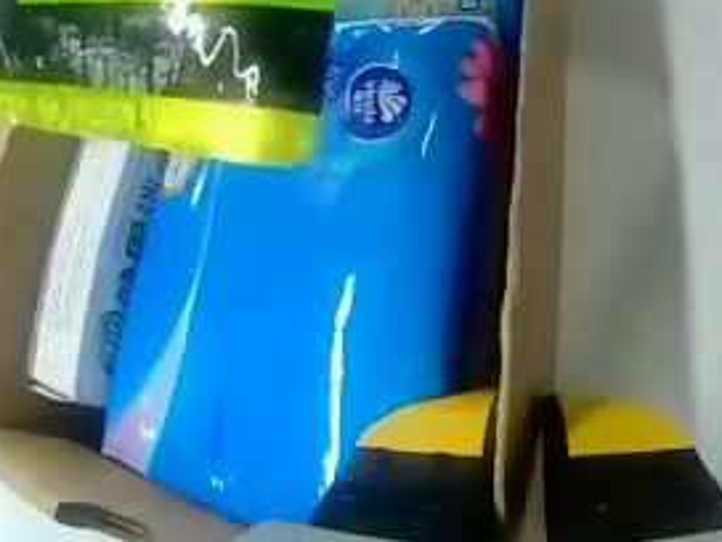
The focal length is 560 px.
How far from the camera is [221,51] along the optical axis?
8.8cm

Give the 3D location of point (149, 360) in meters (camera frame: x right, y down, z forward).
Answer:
(-0.056, 0.025, 0.140)

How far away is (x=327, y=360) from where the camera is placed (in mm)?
118

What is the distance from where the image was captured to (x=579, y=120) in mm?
170

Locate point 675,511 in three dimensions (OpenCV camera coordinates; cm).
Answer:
(4.1, 3.7, 6.6)

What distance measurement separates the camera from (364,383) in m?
0.12

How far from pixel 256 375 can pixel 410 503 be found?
0.183ft

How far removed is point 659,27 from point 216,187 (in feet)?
0.52

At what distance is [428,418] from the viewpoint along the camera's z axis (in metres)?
0.10

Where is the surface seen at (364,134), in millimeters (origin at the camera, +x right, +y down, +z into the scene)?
(1, -31, 127)

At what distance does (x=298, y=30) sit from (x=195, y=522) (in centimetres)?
10.5

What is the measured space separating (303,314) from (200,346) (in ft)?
0.10

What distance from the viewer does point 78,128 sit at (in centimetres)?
9.7

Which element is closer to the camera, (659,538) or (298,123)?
(659,538)

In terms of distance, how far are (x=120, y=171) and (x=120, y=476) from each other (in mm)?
85

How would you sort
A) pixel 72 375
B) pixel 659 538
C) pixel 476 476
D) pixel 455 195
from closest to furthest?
1. pixel 659 538
2. pixel 476 476
3. pixel 455 195
4. pixel 72 375

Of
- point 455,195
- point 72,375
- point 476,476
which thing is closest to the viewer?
point 476,476

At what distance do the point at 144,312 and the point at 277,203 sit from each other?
50 millimetres

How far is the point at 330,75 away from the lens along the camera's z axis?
136 millimetres

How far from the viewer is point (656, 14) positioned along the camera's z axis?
0.544ft

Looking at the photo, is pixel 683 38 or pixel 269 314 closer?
pixel 269 314

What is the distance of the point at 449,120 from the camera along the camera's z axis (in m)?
0.12
